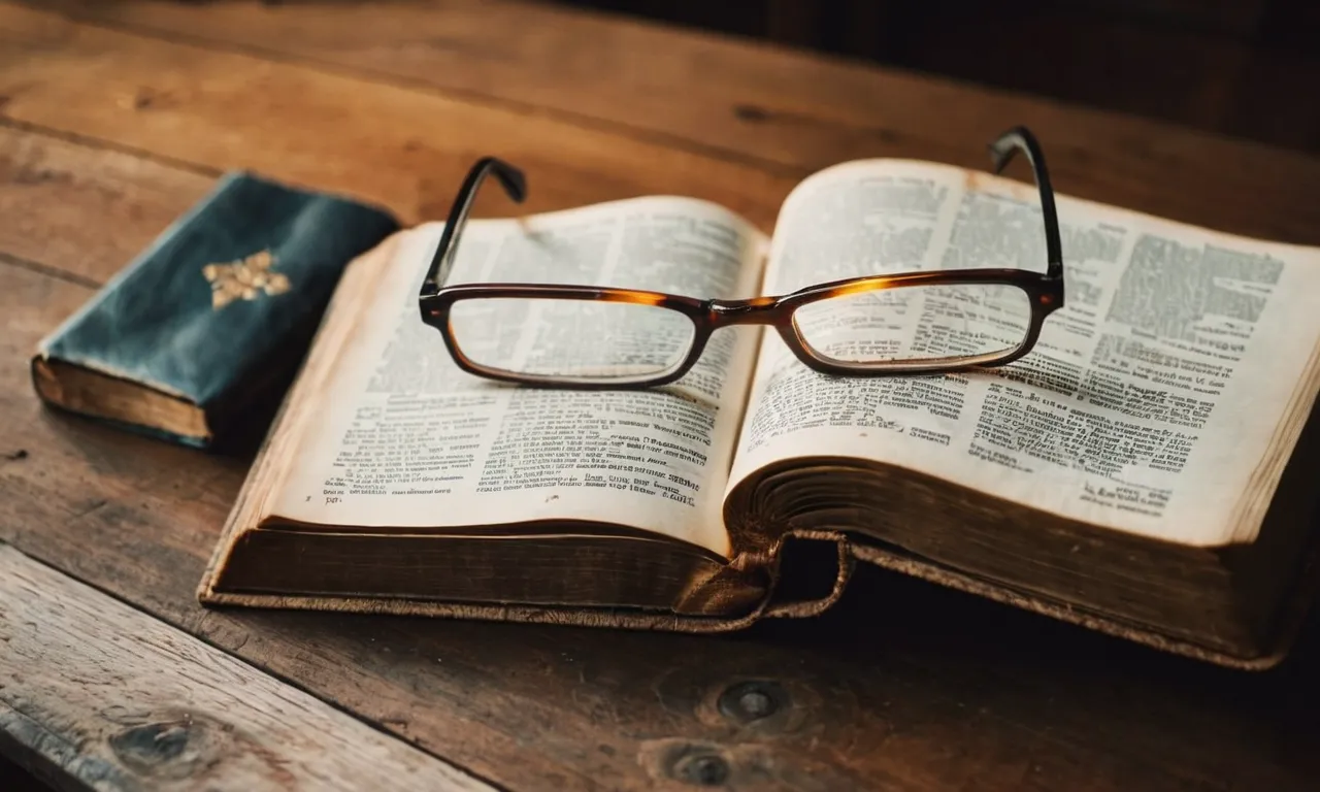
**Please, the length of the eyeglasses?**
137 mm

**Is the glasses lens @ (570, 337) or the tortoiseshell glasses frame the larger object?**
the tortoiseshell glasses frame

**Find the distance between the glasses temple arm @ (1042, 183) and the camera.**
399 mm

